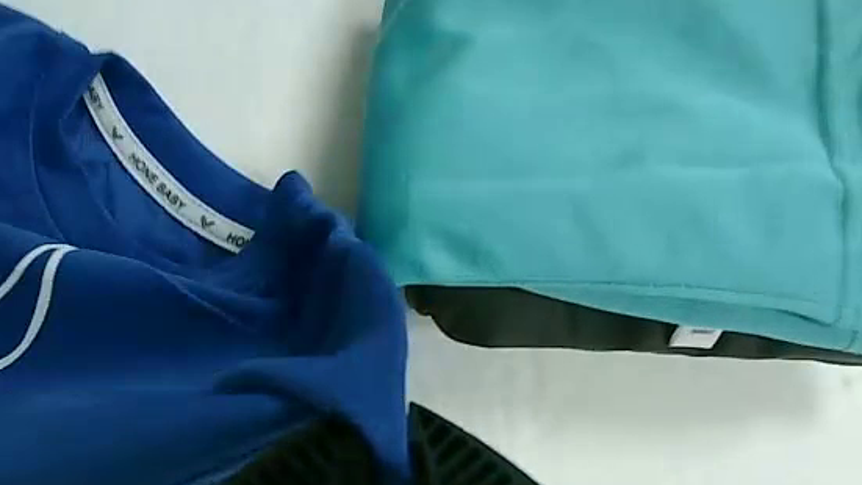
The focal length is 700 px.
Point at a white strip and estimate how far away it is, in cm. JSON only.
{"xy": [188, 210], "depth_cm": 24.3}
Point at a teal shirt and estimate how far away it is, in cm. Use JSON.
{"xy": [660, 132], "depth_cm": 19.9}
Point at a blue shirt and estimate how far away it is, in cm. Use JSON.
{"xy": [136, 315], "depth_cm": 21.8}
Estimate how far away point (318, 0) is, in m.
0.273
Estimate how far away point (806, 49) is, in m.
0.209
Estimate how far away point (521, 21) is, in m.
0.212
